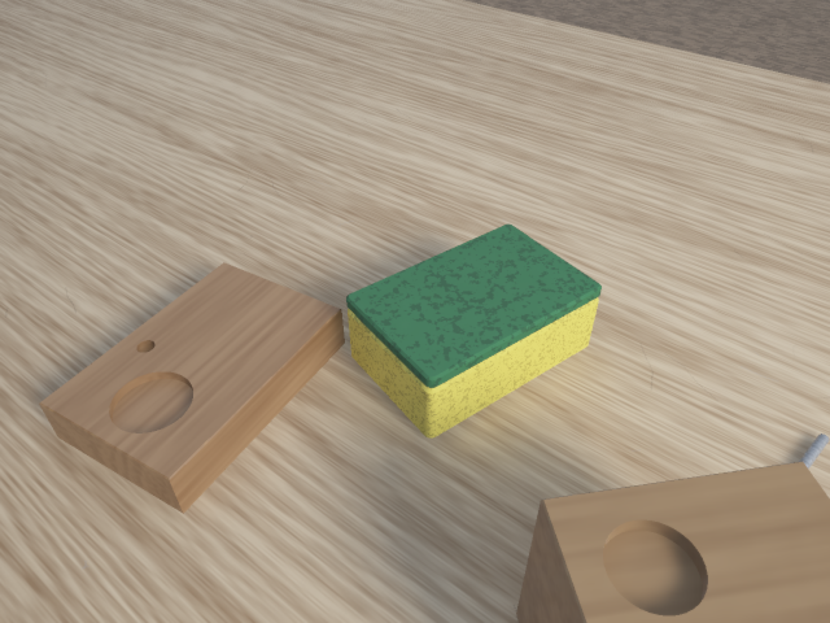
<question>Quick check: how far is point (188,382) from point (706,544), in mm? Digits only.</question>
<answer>190</answer>
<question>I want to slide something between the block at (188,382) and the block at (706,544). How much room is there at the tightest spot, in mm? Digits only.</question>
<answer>118</answer>
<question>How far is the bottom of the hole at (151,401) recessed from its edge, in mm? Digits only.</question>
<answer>4</answer>
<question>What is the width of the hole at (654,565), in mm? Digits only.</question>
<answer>24</answer>
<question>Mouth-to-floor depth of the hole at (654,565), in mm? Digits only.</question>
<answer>5</answer>
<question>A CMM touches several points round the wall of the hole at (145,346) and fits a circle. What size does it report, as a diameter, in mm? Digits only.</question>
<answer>7</answer>
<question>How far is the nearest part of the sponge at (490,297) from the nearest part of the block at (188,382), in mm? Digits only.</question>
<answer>8</answer>
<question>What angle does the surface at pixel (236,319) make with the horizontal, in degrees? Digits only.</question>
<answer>0</answer>
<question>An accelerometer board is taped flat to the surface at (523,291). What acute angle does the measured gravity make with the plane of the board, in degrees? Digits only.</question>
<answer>90</answer>
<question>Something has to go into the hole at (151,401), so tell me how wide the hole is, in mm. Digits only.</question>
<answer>31</answer>
